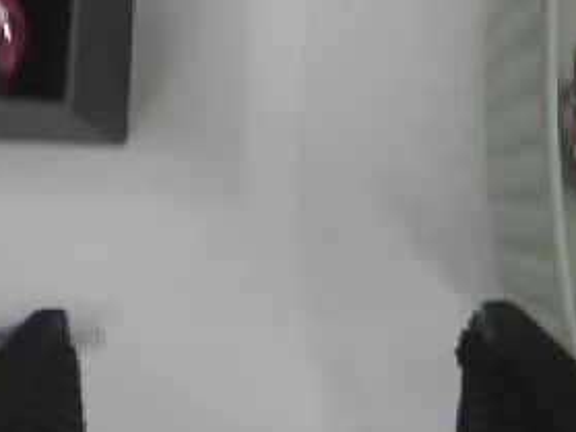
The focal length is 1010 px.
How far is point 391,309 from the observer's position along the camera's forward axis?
285mm

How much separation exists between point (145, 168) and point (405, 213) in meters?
0.074

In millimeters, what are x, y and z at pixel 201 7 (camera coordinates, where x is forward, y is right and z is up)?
(283, -25, 59)

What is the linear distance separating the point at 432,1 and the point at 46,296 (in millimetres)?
136

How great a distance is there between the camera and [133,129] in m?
0.281

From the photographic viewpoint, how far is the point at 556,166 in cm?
19.2

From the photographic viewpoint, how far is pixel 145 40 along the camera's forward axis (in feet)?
0.925

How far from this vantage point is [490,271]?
0.940 feet

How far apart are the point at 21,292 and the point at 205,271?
0.164 ft

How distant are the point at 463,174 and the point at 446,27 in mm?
42

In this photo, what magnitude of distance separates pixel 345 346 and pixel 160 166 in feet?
0.234

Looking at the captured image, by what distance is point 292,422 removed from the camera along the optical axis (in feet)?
0.927

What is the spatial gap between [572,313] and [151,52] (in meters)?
0.144

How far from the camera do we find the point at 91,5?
194mm

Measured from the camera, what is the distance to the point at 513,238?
227 mm

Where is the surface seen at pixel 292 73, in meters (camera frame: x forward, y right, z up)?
(0.284, 0.001, 0.040)

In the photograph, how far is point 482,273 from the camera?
11.27 inches

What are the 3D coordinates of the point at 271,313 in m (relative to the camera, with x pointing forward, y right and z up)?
(0.283, -0.005, -0.027)
